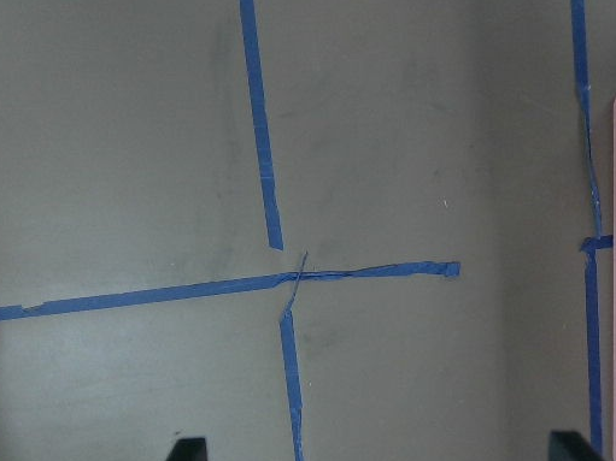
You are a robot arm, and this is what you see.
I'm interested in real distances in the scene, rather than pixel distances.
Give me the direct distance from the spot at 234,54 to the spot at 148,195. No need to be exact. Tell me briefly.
Best guess: 117 mm.

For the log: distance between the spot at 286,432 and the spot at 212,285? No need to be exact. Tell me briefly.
~128 mm

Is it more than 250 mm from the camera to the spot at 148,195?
Yes

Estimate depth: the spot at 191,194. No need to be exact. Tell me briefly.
Depth: 407 mm.

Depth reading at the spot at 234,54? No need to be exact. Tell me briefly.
About 397 mm.

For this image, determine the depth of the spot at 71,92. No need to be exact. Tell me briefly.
Depth: 398 mm.

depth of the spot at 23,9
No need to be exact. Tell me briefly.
Roughly 391 mm from the viewpoint.

